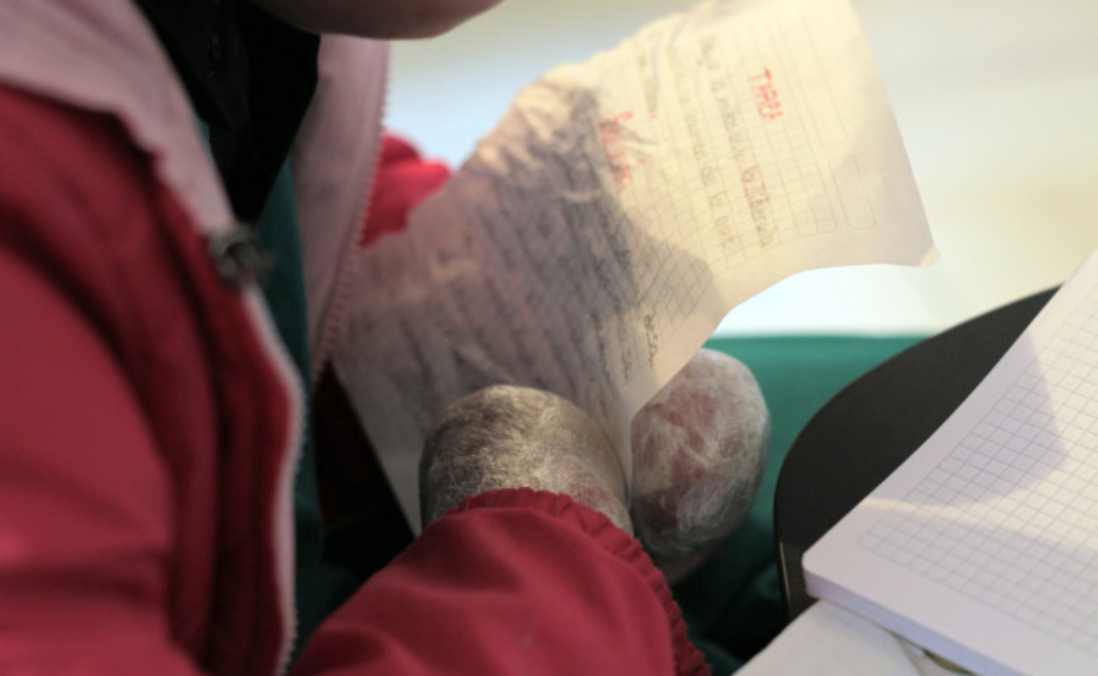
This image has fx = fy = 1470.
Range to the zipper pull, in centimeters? 59.0
